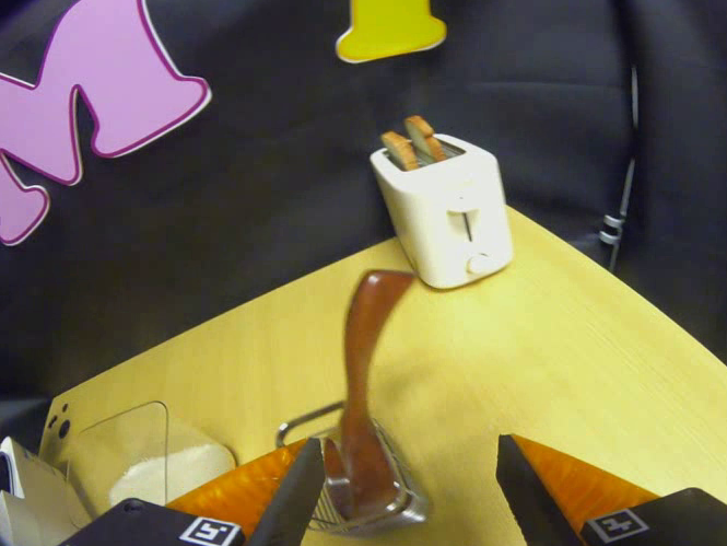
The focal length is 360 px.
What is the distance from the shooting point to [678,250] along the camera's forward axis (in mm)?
415

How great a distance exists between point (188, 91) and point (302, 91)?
14.3 cm

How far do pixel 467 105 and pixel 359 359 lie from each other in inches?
18.72

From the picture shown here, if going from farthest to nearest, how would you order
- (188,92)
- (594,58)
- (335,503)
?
(594,58), (188,92), (335,503)

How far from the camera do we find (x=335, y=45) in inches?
13.92

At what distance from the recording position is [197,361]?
0.490 meters

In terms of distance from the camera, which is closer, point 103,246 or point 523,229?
point 103,246

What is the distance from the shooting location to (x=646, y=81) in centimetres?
33.4

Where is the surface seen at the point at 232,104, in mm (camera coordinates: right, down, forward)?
(-160, -229, 357)

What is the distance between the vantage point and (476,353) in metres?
0.341

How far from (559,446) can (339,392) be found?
0.233 meters

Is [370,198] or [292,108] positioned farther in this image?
[370,198]

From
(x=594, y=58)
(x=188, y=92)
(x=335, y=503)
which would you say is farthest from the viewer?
(x=594, y=58)

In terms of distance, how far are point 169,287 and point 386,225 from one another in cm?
37.4

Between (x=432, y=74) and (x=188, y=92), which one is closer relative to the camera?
(x=188, y=92)

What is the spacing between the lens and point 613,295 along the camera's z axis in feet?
1.083

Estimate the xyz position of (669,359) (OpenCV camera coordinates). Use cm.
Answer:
(29.6, 9.0, 23.6)

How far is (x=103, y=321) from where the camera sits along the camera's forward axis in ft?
1.553

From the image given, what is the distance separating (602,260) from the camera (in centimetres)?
61.5

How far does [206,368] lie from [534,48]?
29.32 inches

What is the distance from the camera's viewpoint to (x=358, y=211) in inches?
21.71

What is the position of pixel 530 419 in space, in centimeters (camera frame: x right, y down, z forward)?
(14.4, 14.4, 25.7)

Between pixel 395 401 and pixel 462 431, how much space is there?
0.079 meters
